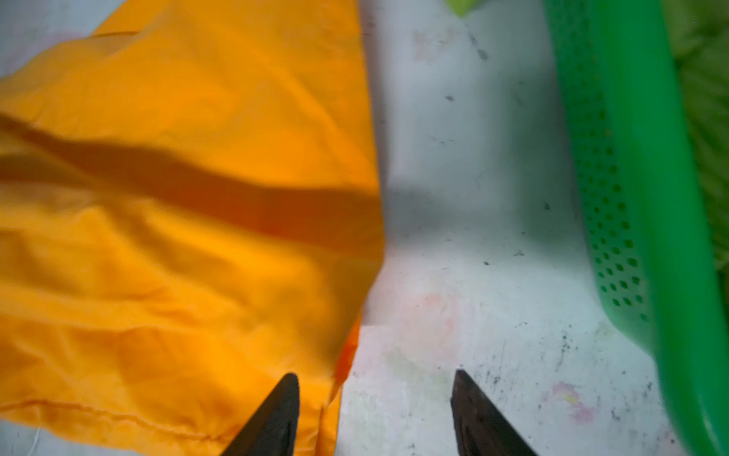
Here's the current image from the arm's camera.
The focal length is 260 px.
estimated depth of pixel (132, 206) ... 16 centimeters
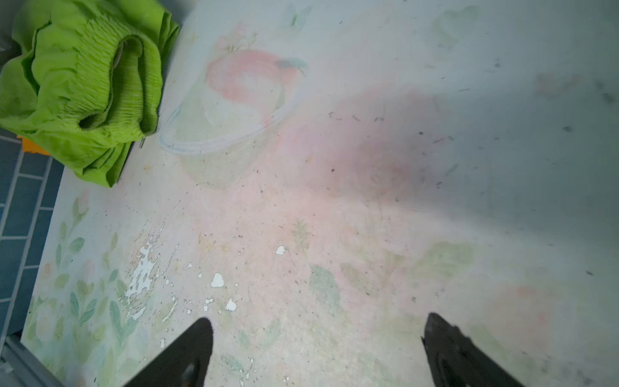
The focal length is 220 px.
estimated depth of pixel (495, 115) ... 19 centimeters
